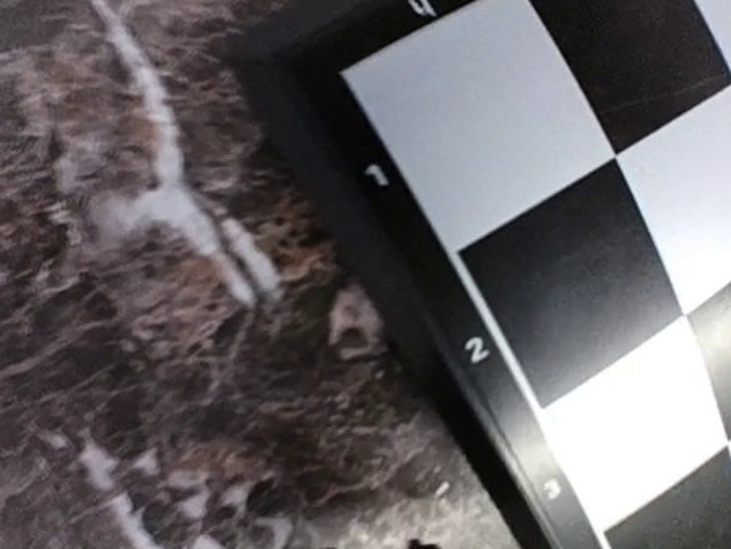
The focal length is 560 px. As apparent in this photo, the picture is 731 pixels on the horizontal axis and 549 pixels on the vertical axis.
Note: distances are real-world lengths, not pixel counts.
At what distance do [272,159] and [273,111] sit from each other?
0.017 m

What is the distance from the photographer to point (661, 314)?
0.089 meters

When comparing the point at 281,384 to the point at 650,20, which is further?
the point at 281,384

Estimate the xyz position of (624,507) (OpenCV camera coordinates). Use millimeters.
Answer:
(50, 45, 94)

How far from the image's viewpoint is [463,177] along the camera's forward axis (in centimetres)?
8.5

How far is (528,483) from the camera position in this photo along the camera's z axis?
0.303ft

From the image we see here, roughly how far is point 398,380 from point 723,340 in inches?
2.51

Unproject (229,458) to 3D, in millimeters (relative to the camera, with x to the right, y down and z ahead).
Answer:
(-27, 37, 107)

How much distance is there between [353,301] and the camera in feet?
0.338

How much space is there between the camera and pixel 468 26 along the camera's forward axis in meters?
0.081

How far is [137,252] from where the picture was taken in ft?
0.329

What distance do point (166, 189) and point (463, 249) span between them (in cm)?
5.5

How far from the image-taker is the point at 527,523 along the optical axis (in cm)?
9.4

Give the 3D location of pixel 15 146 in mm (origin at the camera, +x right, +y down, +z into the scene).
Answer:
(-71, -26, 96)

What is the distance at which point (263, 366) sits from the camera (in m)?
0.104

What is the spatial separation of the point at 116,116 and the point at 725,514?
0.492ft

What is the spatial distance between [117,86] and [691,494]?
0.458 ft

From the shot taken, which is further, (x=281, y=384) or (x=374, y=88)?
(x=281, y=384)

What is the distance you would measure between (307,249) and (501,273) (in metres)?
0.035

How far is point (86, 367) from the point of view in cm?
10.3
